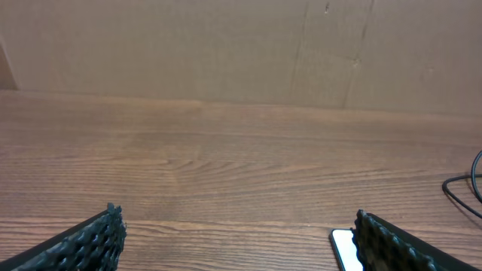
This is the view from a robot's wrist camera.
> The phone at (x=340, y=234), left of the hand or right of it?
right
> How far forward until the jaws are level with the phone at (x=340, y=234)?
5.3 in
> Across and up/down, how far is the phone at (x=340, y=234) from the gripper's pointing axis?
4.6 in right, 6.2 in down
